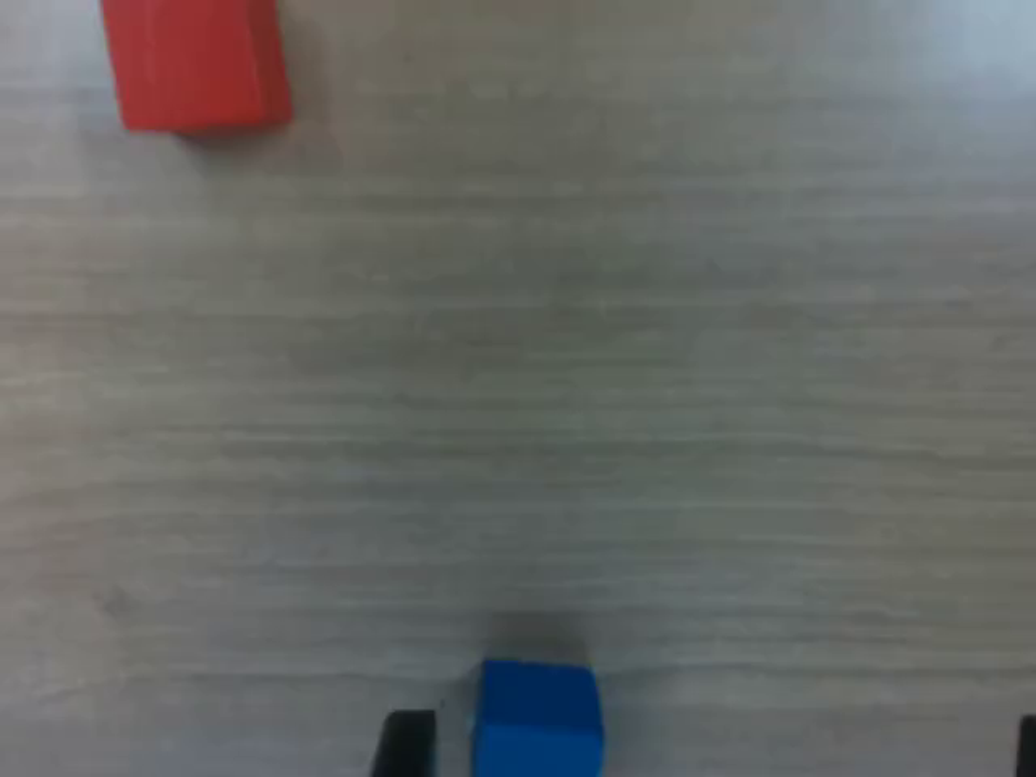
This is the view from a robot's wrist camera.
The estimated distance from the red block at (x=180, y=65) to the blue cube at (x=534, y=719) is 0.139 m.
